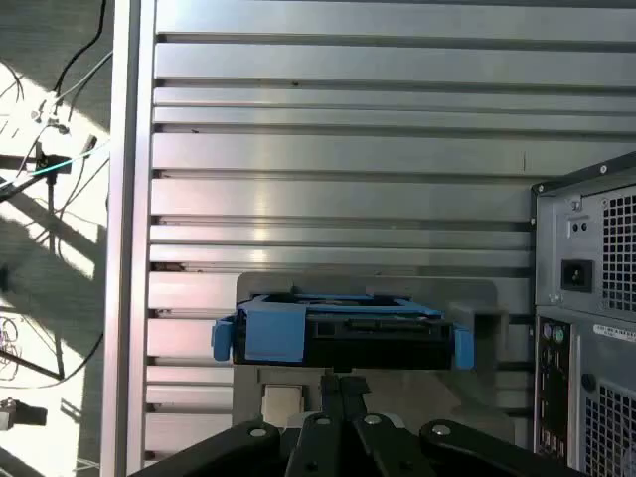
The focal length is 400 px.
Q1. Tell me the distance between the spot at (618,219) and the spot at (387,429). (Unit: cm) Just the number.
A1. 24.7

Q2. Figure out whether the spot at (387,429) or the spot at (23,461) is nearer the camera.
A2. spot at (387,429)

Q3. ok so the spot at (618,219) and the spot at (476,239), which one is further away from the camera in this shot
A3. spot at (476,239)

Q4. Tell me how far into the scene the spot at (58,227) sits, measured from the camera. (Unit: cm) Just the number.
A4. 115.7

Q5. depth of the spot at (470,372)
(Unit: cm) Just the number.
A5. 32.4

